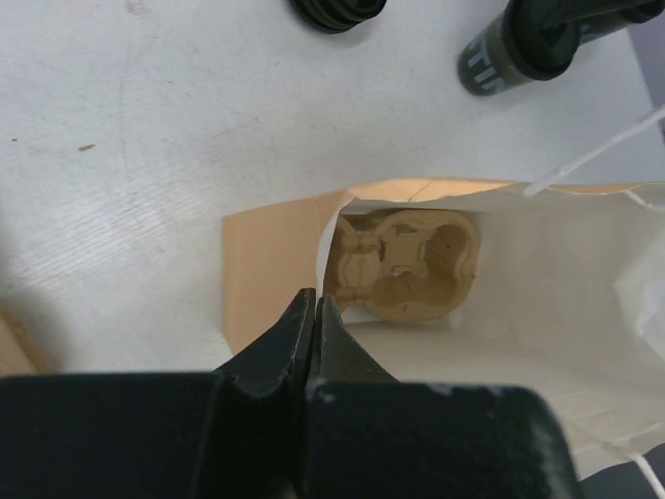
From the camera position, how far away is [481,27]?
49.0 centimetres

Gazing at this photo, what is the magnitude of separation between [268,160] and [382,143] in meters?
0.13

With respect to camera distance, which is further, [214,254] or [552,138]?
[552,138]

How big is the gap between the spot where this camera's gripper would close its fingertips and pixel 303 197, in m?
0.26

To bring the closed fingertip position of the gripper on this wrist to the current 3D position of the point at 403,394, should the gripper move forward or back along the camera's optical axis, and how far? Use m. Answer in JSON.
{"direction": "back", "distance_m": 0.117}

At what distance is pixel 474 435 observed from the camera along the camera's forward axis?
31 millimetres

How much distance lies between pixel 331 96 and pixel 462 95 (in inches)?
6.62

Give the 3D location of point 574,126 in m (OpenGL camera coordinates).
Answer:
(0.329, 0.173, -0.546)

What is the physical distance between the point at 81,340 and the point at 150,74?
232mm

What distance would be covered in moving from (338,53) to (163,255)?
26.6 cm

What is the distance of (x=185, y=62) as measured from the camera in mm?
363

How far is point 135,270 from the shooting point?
0.34 meters

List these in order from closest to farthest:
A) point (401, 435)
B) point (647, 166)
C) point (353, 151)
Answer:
point (401, 435) → point (353, 151) → point (647, 166)

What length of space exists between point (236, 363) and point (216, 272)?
0.30 meters

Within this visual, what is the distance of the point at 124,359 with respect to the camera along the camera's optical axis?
340 mm

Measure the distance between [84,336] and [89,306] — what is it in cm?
2.5

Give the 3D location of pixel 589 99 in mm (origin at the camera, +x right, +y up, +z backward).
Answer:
(359, 214, -559)

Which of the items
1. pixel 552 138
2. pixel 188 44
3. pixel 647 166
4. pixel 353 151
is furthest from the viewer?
pixel 647 166

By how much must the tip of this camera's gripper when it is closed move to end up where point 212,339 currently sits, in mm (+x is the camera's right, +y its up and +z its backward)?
(-101, -59, -217)

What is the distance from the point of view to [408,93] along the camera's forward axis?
45.0 centimetres

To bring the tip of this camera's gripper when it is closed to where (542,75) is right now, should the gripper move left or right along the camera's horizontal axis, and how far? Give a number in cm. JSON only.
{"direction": "right", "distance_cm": 21.3}

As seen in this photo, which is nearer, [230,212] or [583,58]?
[230,212]

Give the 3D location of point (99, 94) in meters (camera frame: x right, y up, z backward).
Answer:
(-0.192, 0.133, -0.337)

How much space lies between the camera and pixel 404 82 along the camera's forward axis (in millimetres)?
448

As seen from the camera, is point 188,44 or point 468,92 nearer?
point 188,44

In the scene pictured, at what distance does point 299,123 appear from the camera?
1.318ft

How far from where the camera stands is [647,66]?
0.62 meters
